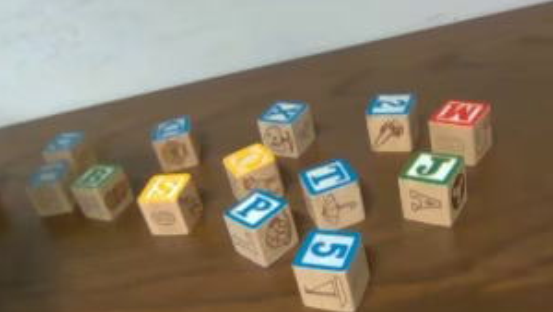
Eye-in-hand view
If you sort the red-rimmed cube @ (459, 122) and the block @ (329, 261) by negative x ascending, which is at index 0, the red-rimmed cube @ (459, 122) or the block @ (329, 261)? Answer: The red-rimmed cube.
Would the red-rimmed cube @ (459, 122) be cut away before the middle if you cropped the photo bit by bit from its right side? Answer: Yes.
